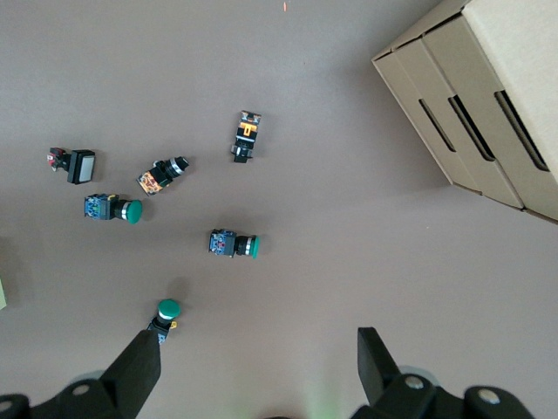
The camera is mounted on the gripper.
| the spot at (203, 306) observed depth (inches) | 23.7 |
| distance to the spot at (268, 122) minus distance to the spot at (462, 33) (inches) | 9.5 |
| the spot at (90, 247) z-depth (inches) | 22.2 |
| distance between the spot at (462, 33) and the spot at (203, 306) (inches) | 21.2 |
